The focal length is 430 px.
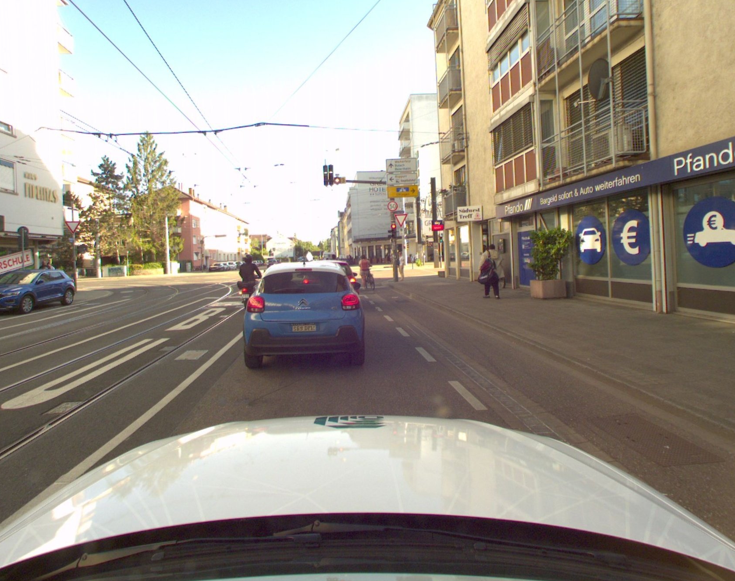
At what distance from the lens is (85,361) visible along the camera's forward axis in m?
6.59

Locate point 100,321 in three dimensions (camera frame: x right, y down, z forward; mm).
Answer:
(-7164, 817, 11086)

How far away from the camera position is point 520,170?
42.3 feet

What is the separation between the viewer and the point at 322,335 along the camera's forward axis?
18.5 feet

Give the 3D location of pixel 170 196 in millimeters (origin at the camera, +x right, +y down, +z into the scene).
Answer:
(-27375, -12928, 56591)

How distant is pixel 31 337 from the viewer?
29.2 ft

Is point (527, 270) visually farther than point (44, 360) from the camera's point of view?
Yes

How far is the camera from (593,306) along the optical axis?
9841mm

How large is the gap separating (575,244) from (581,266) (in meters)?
0.83

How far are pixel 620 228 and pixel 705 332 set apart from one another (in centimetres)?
372

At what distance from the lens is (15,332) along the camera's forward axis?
9798 millimetres

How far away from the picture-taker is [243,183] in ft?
66.9

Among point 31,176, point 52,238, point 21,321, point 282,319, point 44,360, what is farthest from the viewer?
point 52,238

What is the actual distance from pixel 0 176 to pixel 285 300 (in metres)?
21.1

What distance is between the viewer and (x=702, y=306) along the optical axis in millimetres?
7957

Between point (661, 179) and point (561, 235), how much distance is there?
146 inches

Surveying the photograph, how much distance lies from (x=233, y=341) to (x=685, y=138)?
8.96 metres

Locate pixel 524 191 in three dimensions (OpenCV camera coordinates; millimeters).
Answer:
(4591, -2895, 12582)

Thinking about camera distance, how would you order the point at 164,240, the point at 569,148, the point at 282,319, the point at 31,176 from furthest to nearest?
the point at 164,240, the point at 31,176, the point at 569,148, the point at 282,319

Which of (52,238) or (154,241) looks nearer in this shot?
(52,238)

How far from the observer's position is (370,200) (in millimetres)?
73283

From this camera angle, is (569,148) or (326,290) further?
(569,148)

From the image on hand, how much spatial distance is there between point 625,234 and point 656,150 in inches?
76.1
